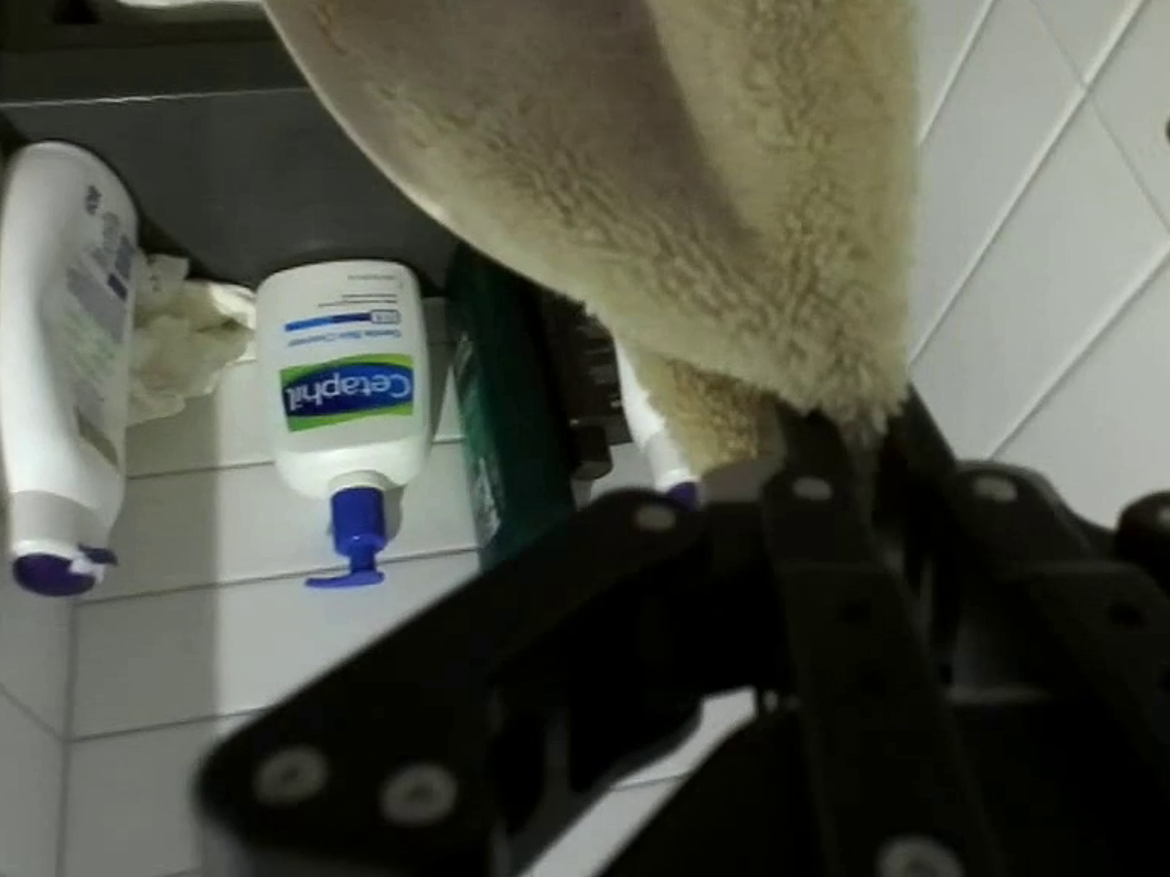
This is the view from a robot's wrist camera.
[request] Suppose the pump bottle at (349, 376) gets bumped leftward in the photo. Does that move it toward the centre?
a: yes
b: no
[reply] b
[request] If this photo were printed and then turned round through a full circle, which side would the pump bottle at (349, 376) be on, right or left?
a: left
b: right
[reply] a
